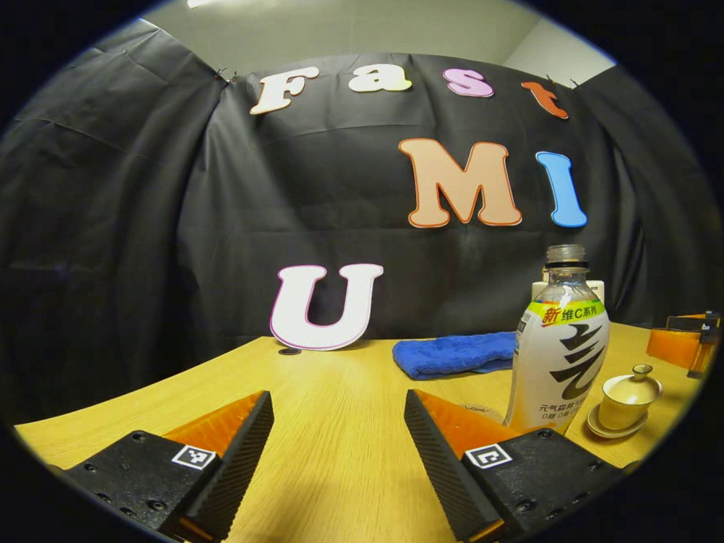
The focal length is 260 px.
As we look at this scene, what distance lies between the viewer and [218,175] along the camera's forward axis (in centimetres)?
68.1

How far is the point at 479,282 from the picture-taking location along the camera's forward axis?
700mm

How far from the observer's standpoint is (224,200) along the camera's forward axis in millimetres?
682

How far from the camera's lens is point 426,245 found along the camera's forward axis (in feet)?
2.35

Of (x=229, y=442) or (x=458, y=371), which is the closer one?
(x=229, y=442)

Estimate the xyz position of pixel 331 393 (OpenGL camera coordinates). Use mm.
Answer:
(-41, -199, -334)

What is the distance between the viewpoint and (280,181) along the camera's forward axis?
0.74 metres

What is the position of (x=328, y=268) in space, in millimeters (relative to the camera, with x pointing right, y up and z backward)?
(-95, 9, -740)

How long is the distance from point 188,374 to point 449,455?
0.45 meters

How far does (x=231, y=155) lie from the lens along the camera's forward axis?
0.70 metres

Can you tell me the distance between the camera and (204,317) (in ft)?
2.12

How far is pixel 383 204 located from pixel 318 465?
27.97 inches

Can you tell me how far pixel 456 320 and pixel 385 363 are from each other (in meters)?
0.31

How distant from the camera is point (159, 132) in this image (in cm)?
51.6

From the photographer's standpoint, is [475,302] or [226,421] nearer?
[226,421]

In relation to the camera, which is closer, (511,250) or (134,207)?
(134,207)

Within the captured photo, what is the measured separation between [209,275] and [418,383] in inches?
24.92

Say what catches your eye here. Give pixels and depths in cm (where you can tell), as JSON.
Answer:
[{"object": "bottle", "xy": [558, 353]}, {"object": "cup", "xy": [628, 398]}, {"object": "table", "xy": [340, 407], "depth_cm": 29.0}]
